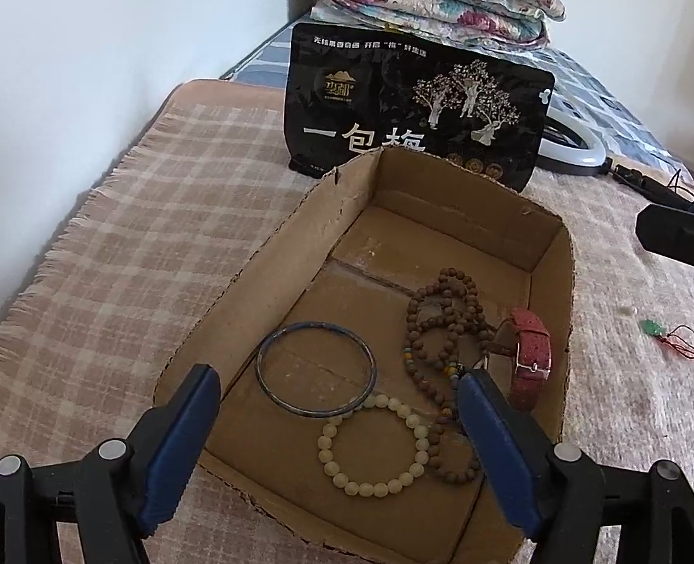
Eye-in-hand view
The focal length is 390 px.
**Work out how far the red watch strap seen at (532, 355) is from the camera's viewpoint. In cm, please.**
18.0 cm, roughly.

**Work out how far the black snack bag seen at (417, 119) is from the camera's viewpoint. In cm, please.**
32.3 cm, roughly.

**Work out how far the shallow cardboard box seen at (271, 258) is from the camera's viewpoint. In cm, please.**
21.8 cm, roughly.

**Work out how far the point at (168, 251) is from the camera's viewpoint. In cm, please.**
28.3 cm, roughly.

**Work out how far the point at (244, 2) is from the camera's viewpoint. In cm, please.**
60.2 cm, roughly.

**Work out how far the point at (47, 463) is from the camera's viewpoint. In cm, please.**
16.5 cm, roughly.

